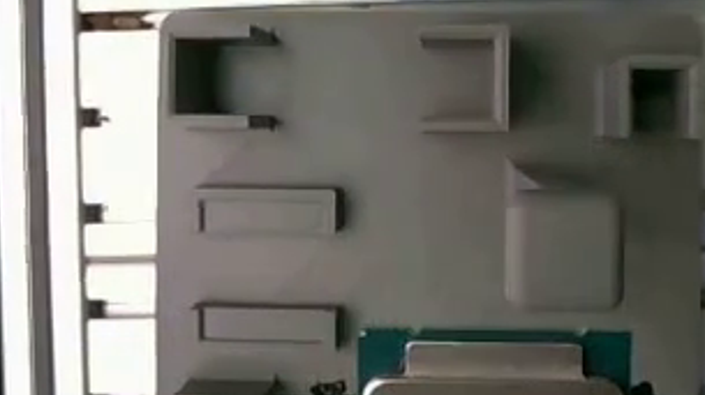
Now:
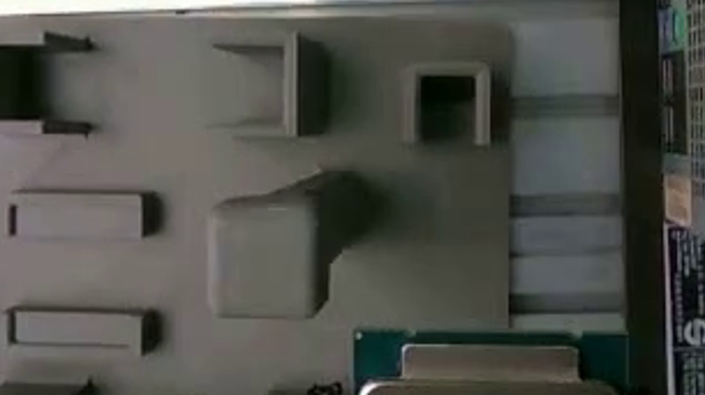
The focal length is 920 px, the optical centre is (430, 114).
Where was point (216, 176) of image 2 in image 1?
[404, 171]
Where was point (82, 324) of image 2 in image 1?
[274, 320]
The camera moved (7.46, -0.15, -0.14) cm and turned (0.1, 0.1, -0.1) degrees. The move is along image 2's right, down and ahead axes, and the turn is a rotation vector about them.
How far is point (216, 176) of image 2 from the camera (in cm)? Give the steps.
Same point in image 1: (404, 171)
Lens distortion: small
With the camera's turn undone = (404, 171) rotated by (-0.1, -0.1, 0.1) degrees = (402, 173)
Disparity in x = 402 - 216 = 186 px
Pixels from centre = 402 - 430 = -28 px
Depth = (focal length * move right - pixels from centre * move ahead) / disparity = (920 * 7.46 - (-28) * (-0.14)) / 186 = (6863.2 - 3.92) / 186 = 6859.28 / 186 = 36.9 cm
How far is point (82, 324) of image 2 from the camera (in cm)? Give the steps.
Same point in image 1: (274, 320)
Lens distortion: small
With the camera's turn undone = (274, 320) rotated by (-0.1, -0.1, 0.1) degrees = (272, 321)
Disparity in x = 272 - 82 = 190 px
Pixels from centre = 272 - 430 = -158 px
Depth = (focal length * move right - pixels from centre * move ahead) / disparity = (920 * 7.46 - (-158) * (-0.14)) / 190 = (6863.2 - 22.12) / 190 = 6841.08 / 190 = 36.0 cm
